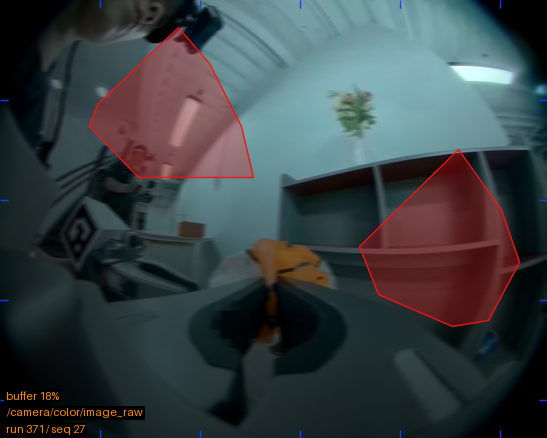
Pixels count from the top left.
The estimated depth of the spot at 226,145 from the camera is 139 centimetres.
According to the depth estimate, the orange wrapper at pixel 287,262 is 11 centimetres from the camera.
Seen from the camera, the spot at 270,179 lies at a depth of 73 centimetres.
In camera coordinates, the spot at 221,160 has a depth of 137 centimetres.
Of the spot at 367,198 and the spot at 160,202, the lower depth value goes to the spot at 367,198.
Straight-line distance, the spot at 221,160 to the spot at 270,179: 97 centimetres.
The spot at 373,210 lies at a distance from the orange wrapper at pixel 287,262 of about 41 centimetres.
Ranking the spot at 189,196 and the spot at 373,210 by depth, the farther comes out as the spot at 189,196.
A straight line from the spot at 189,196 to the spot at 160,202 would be 387 centimetres long.
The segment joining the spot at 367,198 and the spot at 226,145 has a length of 155 centimetres.
